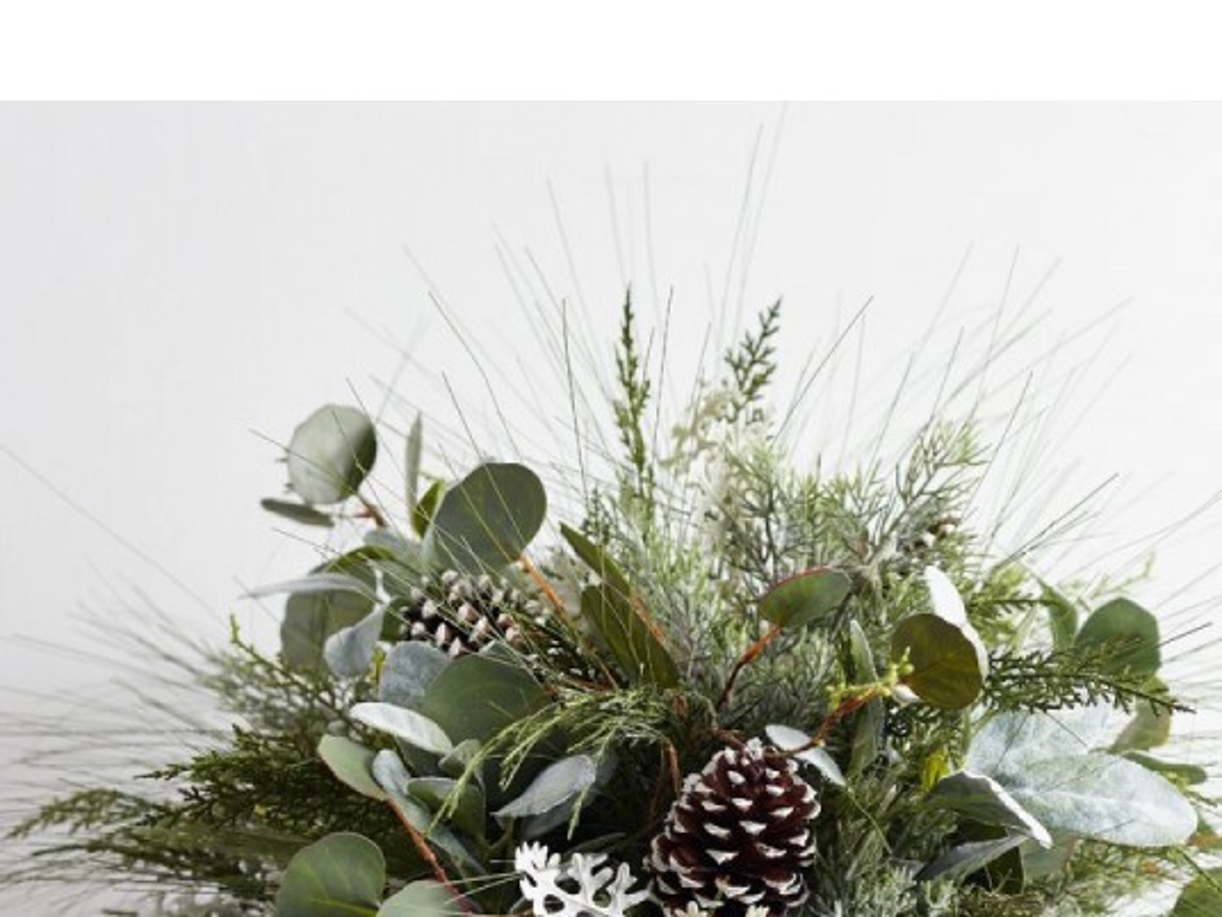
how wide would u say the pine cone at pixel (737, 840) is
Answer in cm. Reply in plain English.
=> The pine cone at pixel (737, 840): about 6.6 centimeters.
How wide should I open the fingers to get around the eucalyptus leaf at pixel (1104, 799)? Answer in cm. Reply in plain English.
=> Approximately 3.0 centimeters.
